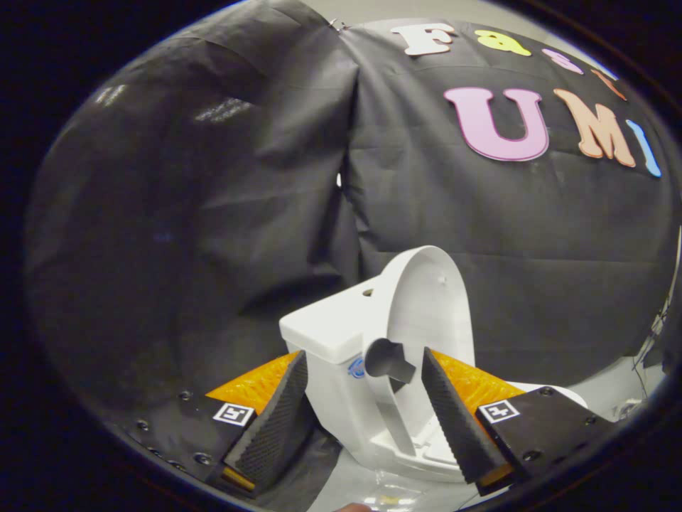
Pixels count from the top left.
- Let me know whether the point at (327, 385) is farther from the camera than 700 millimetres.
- no
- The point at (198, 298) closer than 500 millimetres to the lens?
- yes
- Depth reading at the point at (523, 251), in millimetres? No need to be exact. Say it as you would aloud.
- four hundred ninety-seven millimetres
